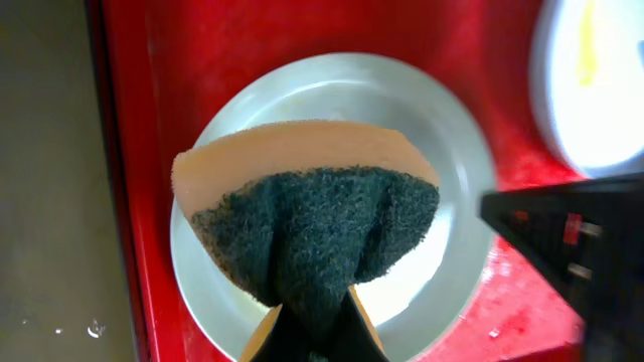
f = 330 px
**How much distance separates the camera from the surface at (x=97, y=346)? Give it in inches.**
6.7 in, roughly.

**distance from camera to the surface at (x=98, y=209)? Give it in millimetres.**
Maybe 163 mm.

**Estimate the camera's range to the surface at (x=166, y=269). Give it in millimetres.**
I'd estimate 174 mm.

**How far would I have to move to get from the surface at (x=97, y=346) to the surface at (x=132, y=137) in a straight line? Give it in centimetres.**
roughly 11.3 cm

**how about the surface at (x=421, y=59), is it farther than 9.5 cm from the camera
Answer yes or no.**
yes

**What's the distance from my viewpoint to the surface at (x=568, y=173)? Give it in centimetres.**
The depth is 24.0 cm.

